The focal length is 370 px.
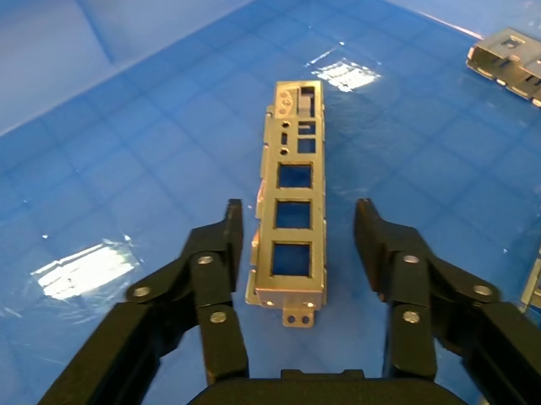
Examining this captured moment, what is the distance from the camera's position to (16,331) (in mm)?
191

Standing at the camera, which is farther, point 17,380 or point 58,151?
point 58,151

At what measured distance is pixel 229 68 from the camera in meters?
0.29

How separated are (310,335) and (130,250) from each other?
11.1 cm

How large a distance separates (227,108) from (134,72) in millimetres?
94

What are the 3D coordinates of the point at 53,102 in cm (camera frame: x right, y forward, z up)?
(-16.5, 28.2, 7.6)

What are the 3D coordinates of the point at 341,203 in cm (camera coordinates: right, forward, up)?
(4.1, 21.2, -0.1)

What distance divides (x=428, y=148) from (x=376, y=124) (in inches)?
1.45

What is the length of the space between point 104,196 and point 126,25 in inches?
5.48

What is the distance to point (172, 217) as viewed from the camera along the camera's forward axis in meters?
0.22

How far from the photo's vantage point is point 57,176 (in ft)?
0.81

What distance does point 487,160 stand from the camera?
21.6 centimetres

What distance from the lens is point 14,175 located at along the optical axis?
252mm

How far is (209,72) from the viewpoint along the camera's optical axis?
0.29 m

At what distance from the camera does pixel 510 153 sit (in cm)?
21.6

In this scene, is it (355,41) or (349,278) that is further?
(355,41)

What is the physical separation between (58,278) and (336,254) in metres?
0.15

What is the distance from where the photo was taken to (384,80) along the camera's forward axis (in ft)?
0.86

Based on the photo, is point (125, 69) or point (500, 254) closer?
point (500, 254)

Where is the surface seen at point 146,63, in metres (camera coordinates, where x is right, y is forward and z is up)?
(-0.101, 0.301, 0.113)
